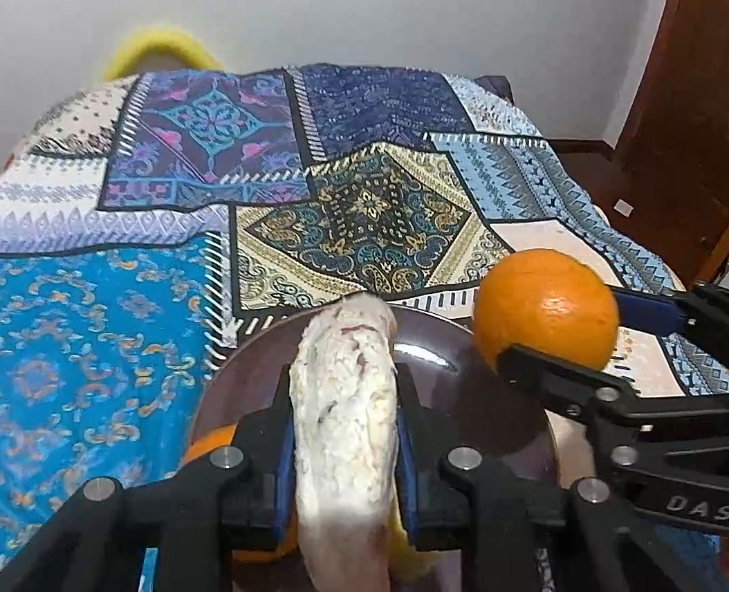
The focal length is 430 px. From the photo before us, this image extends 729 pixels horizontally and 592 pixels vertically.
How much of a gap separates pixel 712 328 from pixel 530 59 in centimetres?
165.8

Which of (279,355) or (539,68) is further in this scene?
(539,68)

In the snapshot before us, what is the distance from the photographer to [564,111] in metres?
1.683

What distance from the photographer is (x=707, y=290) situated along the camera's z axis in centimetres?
15.8

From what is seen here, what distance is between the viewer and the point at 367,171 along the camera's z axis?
379mm

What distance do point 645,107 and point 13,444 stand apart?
2345mm

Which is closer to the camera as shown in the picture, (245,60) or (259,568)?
(259,568)

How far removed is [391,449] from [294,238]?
27.1 centimetres

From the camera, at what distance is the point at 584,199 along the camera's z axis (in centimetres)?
45.8

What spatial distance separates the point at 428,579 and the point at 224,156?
39.9 centimetres

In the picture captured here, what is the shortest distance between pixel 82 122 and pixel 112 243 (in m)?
0.173

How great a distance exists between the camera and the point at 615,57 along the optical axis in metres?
1.519

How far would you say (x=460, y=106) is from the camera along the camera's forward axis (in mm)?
493

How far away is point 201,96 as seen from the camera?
0.435m

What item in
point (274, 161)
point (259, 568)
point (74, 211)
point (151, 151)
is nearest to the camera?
point (259, 568)

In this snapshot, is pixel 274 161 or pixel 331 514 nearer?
pixel 331 514

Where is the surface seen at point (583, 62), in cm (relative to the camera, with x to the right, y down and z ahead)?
(98.2, -100.8, 149.1)

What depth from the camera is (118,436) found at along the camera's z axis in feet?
0.645

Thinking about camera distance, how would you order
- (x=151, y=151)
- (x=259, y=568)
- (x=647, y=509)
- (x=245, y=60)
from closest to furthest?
1. (x=647, y=509)
2. (x=259, y=568)
3. (x=151, y=151)
4. (x=245, y=60)

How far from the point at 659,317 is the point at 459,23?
1.409 meters

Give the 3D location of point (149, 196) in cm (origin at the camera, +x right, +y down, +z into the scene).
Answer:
(-19.0, -8.6, 33.4)

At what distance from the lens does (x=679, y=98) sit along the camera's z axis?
1391mm

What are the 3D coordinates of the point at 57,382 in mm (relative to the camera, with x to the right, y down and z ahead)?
(-185, 56, 205)
